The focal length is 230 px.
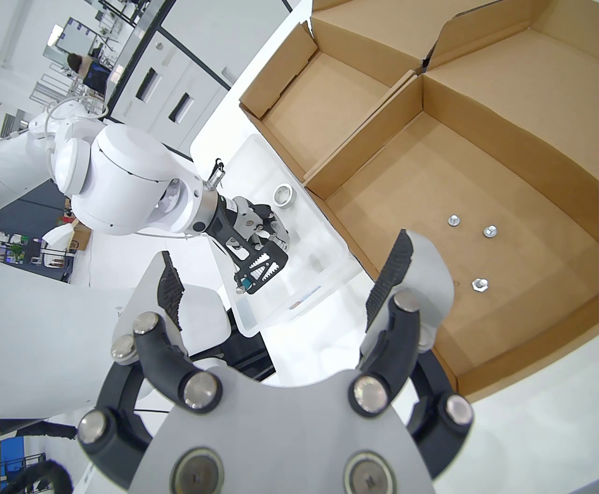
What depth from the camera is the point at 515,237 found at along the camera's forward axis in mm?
236

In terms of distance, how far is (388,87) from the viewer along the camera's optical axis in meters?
0.372

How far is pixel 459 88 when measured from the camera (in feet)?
0.810

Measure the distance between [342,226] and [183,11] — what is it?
2.897 ft

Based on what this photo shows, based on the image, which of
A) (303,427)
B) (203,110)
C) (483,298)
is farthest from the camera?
(203,110)

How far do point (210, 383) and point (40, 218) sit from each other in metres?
5.271

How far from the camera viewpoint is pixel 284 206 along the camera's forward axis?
17.31 inches

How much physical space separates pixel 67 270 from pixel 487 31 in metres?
5.209

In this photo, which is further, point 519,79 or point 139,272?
point 139,272

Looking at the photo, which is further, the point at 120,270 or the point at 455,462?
the point at 120,270

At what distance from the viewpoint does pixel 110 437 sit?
0.056 meters

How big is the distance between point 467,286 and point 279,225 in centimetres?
27.1

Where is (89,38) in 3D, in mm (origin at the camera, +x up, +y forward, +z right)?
(3485, 3541, -3452)

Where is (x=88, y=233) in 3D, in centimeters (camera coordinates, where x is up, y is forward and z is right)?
(8.9, 366.9, -333.5)

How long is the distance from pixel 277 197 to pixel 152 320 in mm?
398

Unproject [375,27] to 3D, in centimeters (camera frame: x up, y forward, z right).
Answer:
(34.3, 34.3, 14.2)

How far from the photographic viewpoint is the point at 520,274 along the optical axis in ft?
0.746

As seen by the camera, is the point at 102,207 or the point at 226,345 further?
the point at 226,345

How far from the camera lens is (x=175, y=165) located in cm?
24.4

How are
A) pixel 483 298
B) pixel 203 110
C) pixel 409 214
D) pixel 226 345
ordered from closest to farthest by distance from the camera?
1. pixel 483 298
2. pixel 409 214
3. pixel 226 345
4. pixel 203 110

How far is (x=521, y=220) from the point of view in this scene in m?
0.236

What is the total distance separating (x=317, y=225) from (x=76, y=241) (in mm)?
4729

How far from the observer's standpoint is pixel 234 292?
364mm
